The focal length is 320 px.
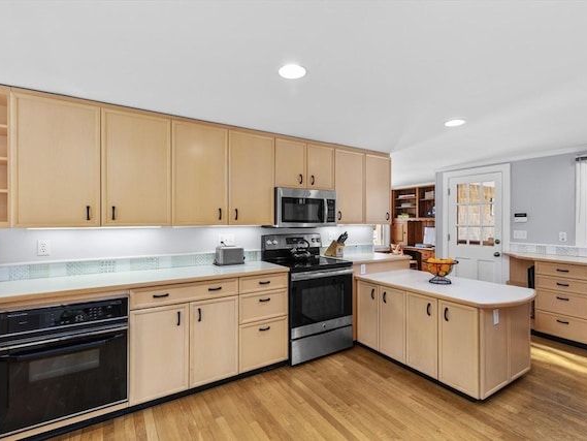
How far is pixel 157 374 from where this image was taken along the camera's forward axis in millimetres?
2359

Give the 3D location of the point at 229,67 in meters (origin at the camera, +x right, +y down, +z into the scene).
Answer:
(-0.37, -0.89, 1.88)

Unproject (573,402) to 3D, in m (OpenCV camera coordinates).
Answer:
(2.10, 1.36, 2.33)

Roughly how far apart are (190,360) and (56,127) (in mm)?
1958

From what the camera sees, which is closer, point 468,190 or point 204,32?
point 204,32

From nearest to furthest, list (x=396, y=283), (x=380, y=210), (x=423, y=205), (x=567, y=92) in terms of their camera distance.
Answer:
(x=567, y=92) → (x=396, y=283) → (x=380, y=210) → (x=423, y=205)

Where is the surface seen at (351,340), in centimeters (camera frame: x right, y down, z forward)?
(61, 126, 334)

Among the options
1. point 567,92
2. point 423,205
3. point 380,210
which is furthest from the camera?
point 423,205

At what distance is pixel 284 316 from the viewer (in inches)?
116

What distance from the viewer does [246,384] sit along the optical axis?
2.68 metres

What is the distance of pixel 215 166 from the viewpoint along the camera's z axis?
295 cm

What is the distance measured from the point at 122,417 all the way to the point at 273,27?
262 cm

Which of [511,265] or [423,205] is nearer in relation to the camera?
[511,265]

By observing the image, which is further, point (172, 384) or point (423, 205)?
point (423, 205)

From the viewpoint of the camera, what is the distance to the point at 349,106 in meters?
2.50

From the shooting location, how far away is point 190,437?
2049mm

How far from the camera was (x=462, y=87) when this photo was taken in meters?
2.08

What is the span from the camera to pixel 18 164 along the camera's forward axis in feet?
7.27

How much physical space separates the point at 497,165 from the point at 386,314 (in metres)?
2.99

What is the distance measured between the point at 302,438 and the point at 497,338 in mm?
1593

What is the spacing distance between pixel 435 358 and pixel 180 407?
200 cm

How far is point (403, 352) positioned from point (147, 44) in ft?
9.72

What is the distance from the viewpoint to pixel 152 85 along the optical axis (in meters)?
2.14
